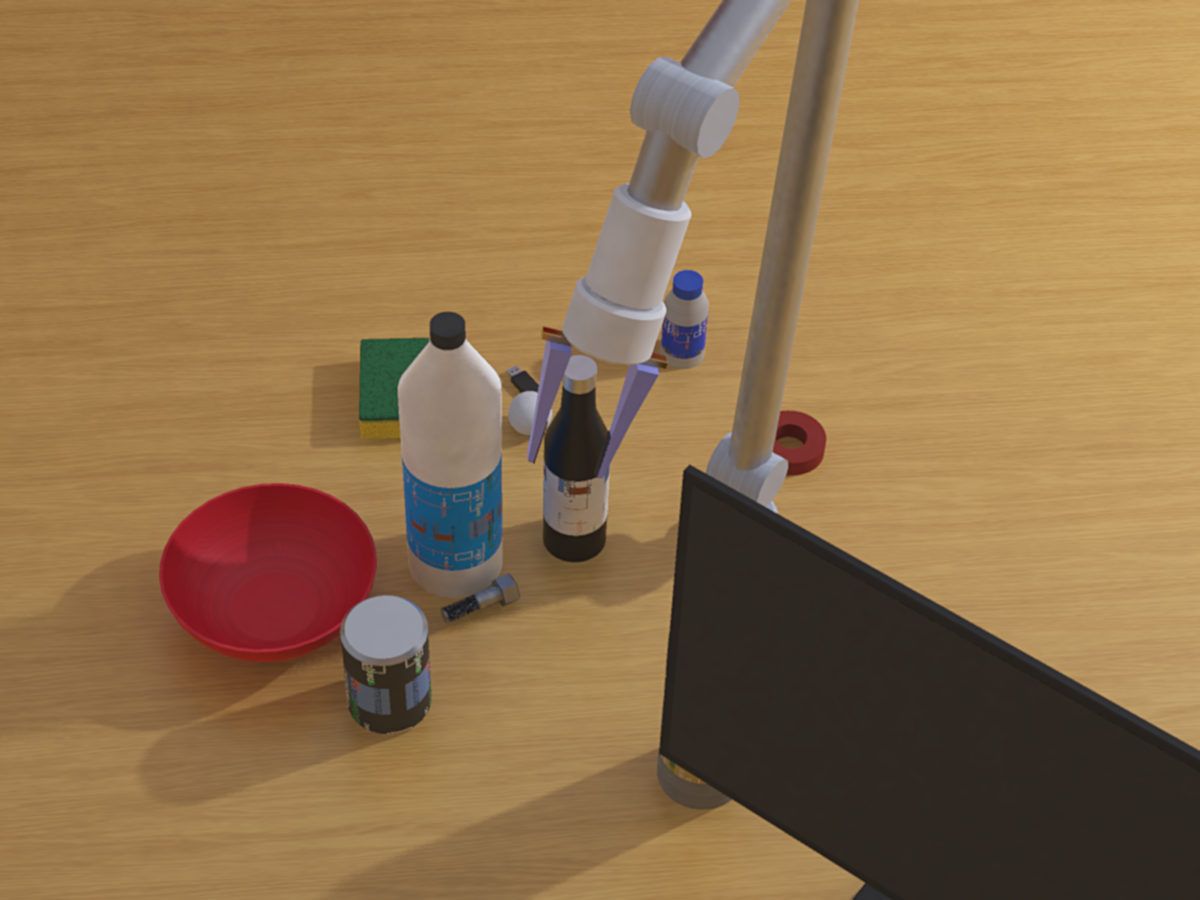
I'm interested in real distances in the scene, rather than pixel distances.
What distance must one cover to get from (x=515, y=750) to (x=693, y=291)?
0.508 m

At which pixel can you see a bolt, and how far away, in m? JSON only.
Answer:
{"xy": [483, 599], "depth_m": 1.977}

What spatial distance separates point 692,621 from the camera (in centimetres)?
159.8

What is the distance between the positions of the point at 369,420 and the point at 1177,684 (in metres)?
0.793

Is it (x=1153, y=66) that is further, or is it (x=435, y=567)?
(x=1153, y=66)

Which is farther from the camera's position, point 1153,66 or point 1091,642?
point 1153,66

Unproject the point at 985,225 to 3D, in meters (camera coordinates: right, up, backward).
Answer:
(0.417, 0.243, -2.360)

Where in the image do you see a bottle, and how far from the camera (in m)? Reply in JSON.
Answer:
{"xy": [685, 321], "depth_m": 2.152}

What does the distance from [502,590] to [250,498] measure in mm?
249

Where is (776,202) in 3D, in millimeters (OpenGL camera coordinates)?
(143, 201, -1767)

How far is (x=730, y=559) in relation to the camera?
1.519 meters

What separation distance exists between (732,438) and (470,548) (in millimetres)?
255

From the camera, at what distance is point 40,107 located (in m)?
2.447

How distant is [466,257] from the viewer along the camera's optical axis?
2.303 metres

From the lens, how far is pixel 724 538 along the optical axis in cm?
150.8

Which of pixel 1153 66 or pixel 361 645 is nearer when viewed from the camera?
pixel 361 645

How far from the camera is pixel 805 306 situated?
226.8 centimetres

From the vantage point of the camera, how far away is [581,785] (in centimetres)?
187.0

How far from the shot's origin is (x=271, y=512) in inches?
79.32
